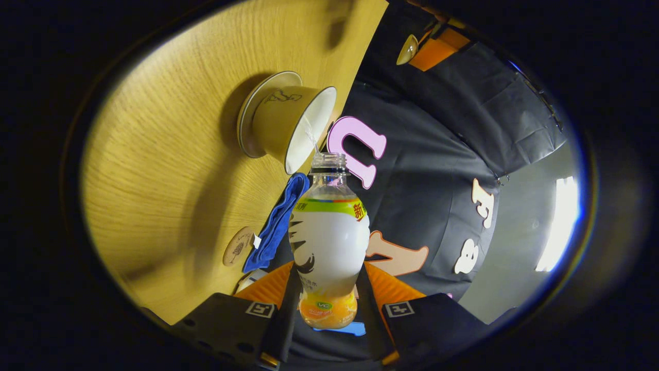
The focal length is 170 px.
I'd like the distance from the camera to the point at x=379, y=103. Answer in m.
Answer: 0.708 m
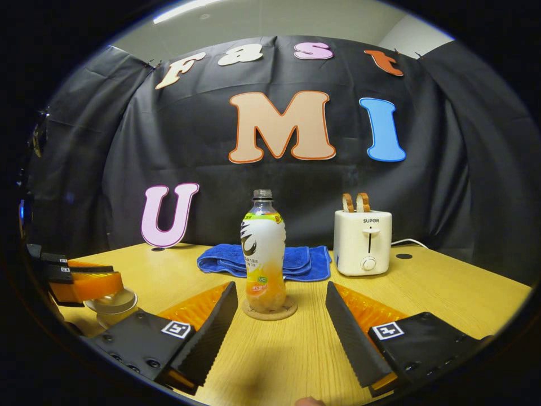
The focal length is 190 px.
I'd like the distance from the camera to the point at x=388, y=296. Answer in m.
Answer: 0.238 m
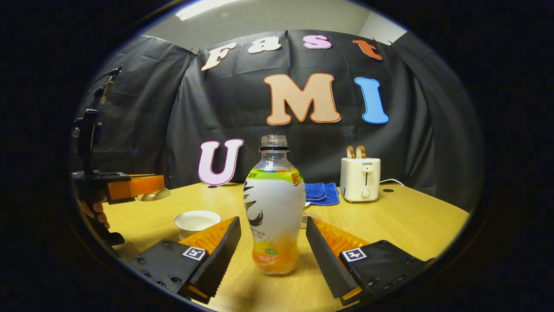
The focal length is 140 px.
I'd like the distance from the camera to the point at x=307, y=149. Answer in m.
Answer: 0.662 m
